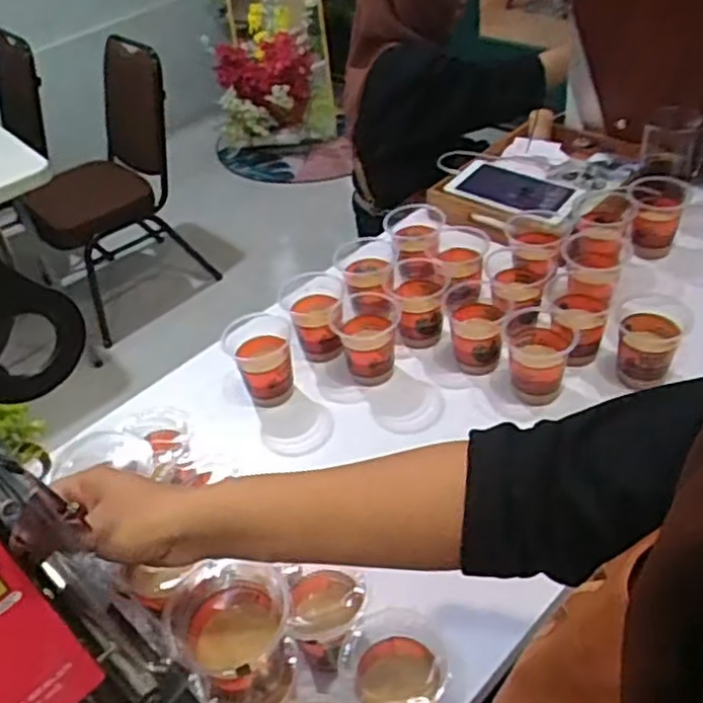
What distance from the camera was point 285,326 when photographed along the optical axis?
94.5 centimetres

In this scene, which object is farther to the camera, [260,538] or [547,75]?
[547,75]

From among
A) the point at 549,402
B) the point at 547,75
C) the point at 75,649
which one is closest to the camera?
the point at 75,649

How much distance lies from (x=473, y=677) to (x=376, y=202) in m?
1.20

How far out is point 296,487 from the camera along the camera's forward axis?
1.607ft

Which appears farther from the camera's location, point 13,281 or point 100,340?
point 100,340

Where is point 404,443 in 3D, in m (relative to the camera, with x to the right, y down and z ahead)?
(0.066, 0.114, 0.897)

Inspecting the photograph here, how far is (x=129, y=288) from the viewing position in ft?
8.28

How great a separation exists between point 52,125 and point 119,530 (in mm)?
2384

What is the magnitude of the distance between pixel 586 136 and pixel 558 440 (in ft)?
3.28

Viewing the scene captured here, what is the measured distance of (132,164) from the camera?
7.807ft

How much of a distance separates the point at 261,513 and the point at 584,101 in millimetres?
1168

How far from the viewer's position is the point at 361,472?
49.3 cm

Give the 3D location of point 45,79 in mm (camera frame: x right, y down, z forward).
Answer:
(-1008, -895, 2426)

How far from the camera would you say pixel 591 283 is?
955 mm

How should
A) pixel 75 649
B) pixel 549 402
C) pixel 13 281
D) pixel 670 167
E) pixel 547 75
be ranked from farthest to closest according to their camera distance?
pixel 547 75
pixel 670 167
pixel 549 402
pixel 75 649
pixel 13 281

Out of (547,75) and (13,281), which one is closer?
(13,281)

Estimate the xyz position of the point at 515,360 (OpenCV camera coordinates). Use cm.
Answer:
(19.7, 1.0, 86.9)

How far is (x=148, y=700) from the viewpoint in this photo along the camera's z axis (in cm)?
47.5

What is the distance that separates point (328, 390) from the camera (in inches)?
37.91

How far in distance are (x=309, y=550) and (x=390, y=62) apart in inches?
46.96

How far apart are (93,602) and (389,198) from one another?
1.32 metres

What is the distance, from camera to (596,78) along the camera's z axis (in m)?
1.33
